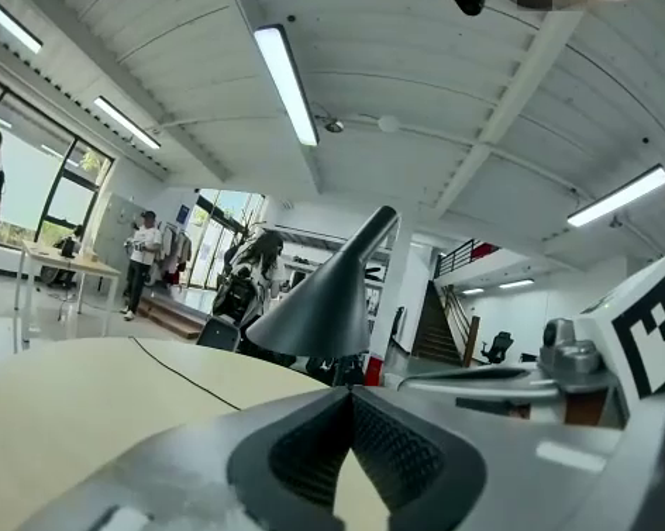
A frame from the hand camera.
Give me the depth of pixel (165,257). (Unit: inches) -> 137.4 in
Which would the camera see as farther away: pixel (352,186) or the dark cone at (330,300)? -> pixel (352,186)
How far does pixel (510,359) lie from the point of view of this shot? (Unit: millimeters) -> 3160 mm
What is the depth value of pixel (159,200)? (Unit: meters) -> 3.263 m
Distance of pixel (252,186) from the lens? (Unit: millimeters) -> 3067 mm
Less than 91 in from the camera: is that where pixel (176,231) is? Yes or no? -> no
